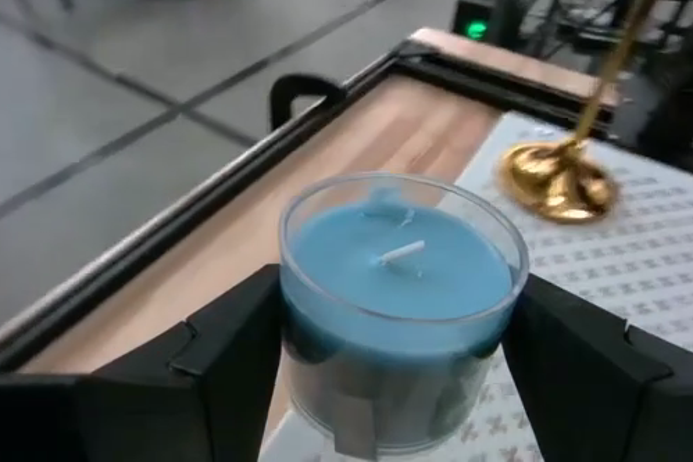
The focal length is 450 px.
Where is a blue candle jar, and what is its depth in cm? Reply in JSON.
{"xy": [406, 254], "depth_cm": 9.7}
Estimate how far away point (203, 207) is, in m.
0.434
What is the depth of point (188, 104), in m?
2.164
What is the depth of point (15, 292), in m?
1.344
